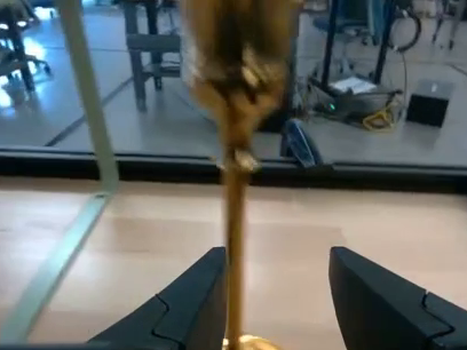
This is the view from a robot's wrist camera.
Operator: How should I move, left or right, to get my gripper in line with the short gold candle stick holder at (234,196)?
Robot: left
